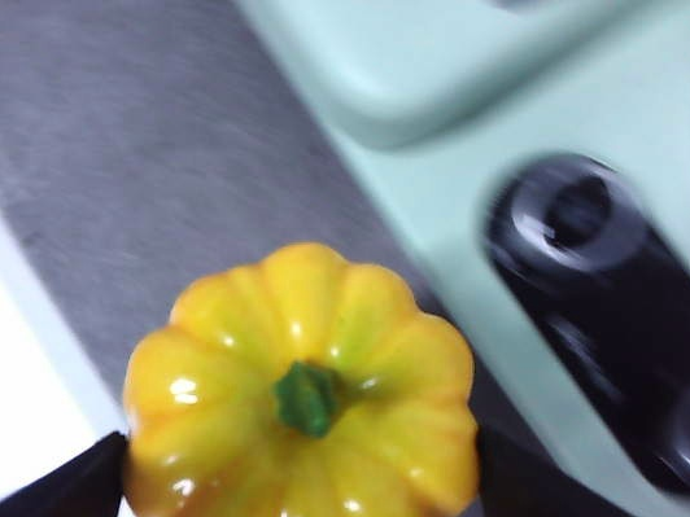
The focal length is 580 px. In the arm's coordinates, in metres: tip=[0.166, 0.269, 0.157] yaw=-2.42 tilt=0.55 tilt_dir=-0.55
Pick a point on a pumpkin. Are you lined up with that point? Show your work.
Pumpkin: pixel (302, 421)
Spot straight below the gripper: (304, 449)
Gap right in the image ≈ 0.004 m
Gap up in the image ≈ 0.006 m
Image right, in the arm's axes = (cos(yaw), sin(yaw)) = (cos(-2.42), sin(-2.42)) = (-0.751, -0.661)
Image up, in the arm's axes = (-sin(yaw), cos(yaw)) = (0.661, -0.751)
Move = gap right · image right + gap up · image up = 0.004 · (-0.751, -0.661) + 0.006 · (0.661, -0.751) = (0.001, -0.007) m
Target = tip + move = (0.166, 0.269) + (0.001, -0.007) = (0.167, 0.262) m
Distance to move = √(0.001² + (-0.007)²) = 0.007 m
Lined up (within 0.02 m)? 0.007 < 0.02, so yes
